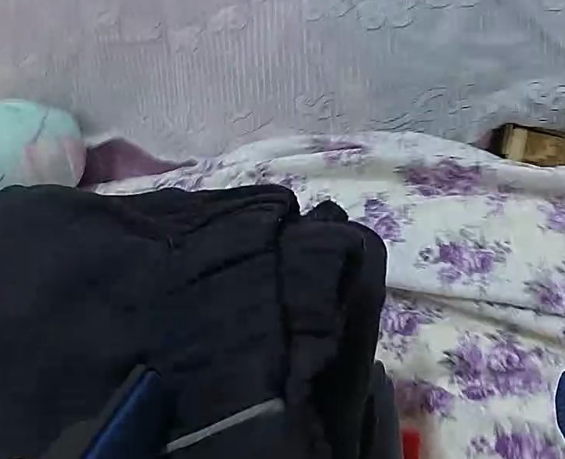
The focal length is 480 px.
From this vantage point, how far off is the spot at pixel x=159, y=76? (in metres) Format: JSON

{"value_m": 0.512}

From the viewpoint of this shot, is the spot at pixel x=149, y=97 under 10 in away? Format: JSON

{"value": false}

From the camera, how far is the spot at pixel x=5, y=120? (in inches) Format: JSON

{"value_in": 18.9}

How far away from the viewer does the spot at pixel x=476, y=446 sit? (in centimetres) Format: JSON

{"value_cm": 23.0}

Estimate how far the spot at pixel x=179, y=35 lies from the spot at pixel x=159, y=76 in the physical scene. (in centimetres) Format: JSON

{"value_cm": 5.3}

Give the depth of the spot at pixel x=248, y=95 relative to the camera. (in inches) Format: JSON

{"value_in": 19.0}

